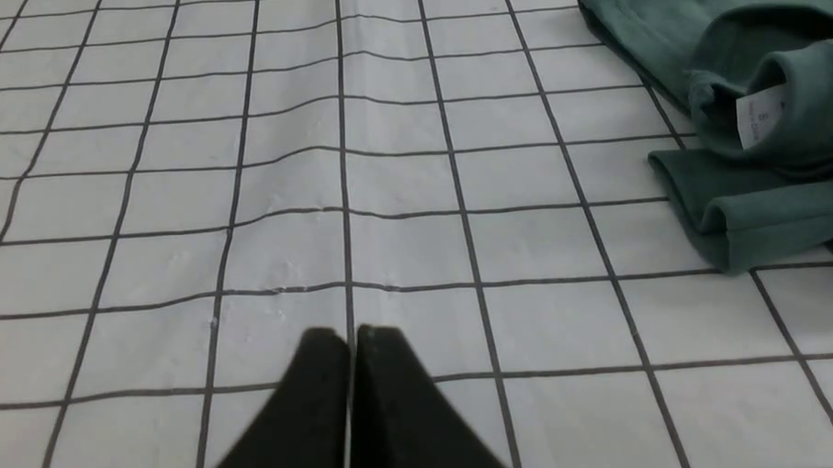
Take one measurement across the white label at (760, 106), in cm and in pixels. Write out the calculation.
True size ≈ 1.6 cm
Opposite edges: (757, 91), (768, 135)
Apparent size = sqrt((768 - 757)^2 + (135 - 91)^2) = 45 px
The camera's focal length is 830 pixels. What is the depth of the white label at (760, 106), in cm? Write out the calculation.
Depth = focal length * true size / apparent size = 830 * 1.6 / 45 = 29.5 cm
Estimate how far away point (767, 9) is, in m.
0.36
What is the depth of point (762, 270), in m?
0.29
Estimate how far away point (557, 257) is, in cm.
30.7
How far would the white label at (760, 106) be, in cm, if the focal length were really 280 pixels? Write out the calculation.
Depth = focal length * true size / apparent size = 280 * 1.6 / 45 = 10.0 cm
